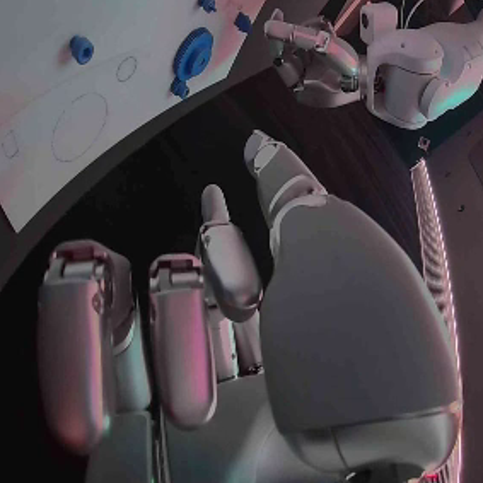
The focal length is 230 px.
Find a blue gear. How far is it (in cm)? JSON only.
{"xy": [193, 55], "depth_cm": 23.4}
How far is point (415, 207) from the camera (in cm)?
211.1
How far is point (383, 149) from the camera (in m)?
2.104
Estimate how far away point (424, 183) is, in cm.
221.7
